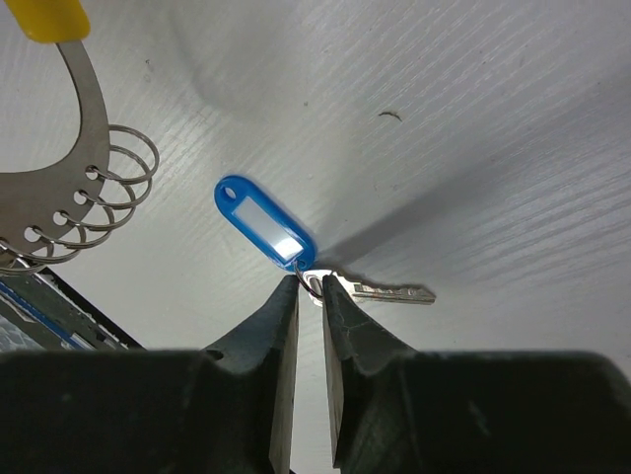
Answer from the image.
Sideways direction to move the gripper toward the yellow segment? Left
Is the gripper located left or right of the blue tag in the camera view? Right
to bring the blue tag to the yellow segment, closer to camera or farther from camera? Closer
